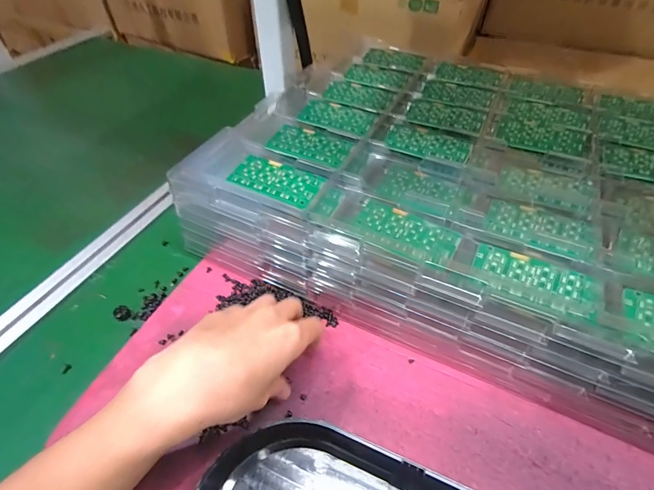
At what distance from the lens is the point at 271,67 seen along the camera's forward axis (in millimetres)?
554

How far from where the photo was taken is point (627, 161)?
40.5 centimetres

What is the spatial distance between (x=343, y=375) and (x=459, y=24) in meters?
0.830

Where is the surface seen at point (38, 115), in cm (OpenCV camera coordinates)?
(-55.4, -24.8, 70.7)

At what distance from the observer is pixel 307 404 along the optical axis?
1.034 ft

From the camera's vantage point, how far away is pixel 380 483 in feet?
0.902

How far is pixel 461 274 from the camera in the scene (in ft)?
1.010

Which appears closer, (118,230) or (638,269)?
(638,269)

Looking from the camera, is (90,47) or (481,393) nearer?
(481,393)

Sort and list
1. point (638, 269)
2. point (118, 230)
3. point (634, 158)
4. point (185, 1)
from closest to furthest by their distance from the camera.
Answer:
1. point (638, 269)
2. point (634, 158)
3. point (118, 230)
4. point (185, 1)

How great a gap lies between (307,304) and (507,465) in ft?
0.711

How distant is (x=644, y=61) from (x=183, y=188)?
130.4 centimetres

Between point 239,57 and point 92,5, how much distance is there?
55.8 cm

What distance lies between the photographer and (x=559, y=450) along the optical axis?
0.292 metres

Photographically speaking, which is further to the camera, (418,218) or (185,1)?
(185,1)

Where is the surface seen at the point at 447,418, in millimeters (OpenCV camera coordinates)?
(100, 144, 306)

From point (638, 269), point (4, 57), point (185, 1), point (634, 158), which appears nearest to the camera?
point (638, 269)

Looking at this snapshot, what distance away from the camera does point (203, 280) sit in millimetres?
401

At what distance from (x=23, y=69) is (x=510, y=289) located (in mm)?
1051

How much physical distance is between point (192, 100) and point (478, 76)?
644 millimetres

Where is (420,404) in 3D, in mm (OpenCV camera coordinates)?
(80, 136, 314)

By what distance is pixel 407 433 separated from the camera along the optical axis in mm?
299

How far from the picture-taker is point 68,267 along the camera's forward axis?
0.430m
